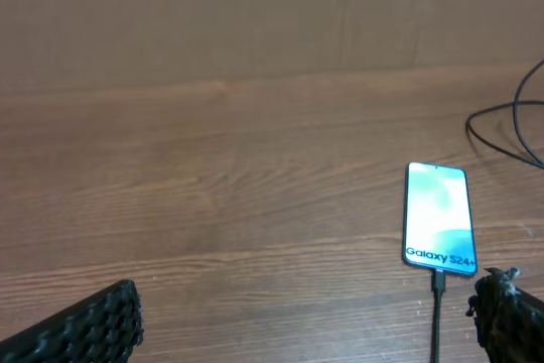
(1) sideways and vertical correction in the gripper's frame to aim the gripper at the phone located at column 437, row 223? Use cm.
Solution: Right by 16.2 centimetres, then down by 13.9 centimetres
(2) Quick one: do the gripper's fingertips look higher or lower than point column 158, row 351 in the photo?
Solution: Higher
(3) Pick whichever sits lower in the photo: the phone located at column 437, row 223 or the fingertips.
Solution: The fingertips
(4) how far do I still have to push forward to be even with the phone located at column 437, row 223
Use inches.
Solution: 9.9 inches
